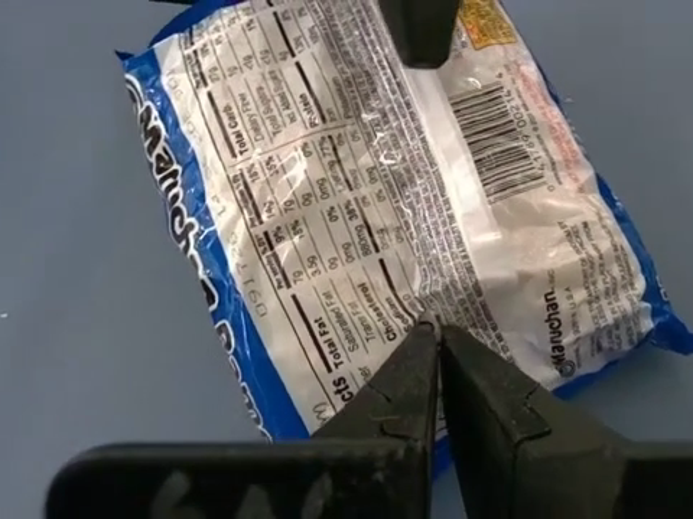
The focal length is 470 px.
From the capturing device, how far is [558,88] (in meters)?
0.17

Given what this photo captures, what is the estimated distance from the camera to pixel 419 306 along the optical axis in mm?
102

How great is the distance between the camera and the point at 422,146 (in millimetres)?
106

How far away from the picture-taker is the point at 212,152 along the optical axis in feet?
0.36

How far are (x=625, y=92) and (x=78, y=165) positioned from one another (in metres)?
0.21

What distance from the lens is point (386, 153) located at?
107 mm

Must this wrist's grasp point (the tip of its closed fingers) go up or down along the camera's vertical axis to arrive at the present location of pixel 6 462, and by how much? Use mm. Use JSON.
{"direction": "down", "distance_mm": 36}

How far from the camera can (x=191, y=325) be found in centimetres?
15.0

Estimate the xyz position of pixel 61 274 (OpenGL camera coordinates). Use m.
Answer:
(-0.095, -0.005, -0.166)

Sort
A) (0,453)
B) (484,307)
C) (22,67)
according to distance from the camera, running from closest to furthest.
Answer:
(484,307)
(0,453)
(22,67)

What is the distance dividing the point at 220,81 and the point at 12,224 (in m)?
0.12

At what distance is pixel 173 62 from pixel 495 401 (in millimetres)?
106

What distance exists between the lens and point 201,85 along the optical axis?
0.374 ft

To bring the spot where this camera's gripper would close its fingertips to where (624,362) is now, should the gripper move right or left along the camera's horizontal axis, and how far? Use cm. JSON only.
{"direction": "right", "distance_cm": 5.5}

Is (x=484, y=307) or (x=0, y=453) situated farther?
(x=0, y=453)

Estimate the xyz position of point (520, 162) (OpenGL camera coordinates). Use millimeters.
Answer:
(40, 23, -105)

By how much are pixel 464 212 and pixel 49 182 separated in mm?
162

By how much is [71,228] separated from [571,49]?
0.667 feet

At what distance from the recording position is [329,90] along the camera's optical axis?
10.9 cm

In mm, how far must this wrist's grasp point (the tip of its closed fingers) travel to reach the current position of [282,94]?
69

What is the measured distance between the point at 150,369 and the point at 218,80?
8.6 centimetres

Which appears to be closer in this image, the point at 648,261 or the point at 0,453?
the point at 648,261

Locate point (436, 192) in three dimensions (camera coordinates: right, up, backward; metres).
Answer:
(0.020, 0.015, -0.103)

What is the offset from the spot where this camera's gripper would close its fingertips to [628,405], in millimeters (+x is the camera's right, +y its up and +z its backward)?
(53, -19, -8)

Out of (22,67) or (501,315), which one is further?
(22,67)

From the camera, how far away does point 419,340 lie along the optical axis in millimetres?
94

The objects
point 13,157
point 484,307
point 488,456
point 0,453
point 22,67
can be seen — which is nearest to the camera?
point 488,456
